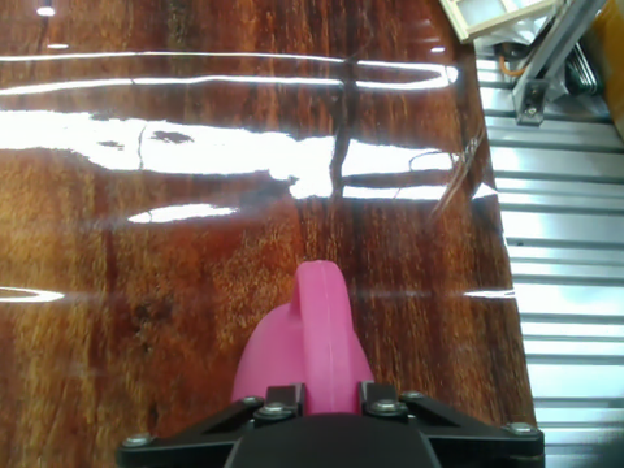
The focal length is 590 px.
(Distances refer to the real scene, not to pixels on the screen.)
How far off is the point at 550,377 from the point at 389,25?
431 mm

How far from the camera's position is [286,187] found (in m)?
0.59

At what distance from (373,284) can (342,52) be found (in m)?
0.28

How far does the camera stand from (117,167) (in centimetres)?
58.7

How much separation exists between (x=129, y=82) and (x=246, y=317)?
0.28 m

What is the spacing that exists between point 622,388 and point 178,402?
406 millimetres

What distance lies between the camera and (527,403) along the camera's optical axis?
0.53 metres

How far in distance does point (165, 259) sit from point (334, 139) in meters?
0.21

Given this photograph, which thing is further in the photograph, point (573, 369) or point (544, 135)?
point (544, 135)

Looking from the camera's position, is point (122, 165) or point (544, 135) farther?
point (544, 135)

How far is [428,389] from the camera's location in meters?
0.53

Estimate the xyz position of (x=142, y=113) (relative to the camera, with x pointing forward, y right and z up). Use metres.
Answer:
(0.613, -0.174, 0.123)

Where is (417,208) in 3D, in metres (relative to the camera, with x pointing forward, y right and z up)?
(0.597, 0.109, 0.026)

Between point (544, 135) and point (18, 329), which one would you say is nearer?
point (18, 329)

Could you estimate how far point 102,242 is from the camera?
554 millimetres

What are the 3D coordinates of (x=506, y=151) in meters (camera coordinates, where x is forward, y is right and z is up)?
(0.637, 0.214, 0.091)

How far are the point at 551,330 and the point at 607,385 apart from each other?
69 mm

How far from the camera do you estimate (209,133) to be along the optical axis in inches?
24.05

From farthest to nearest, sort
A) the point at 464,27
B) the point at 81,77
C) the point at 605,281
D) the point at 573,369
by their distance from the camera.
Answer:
the point at 464,27
the point at 81,77
the point at 605,281
the point at 573,369

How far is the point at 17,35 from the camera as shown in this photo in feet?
2.09

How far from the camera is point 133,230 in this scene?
56.1cm

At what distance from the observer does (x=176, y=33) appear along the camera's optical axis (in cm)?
65.9

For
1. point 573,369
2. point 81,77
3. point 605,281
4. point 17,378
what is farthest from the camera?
point 81,77
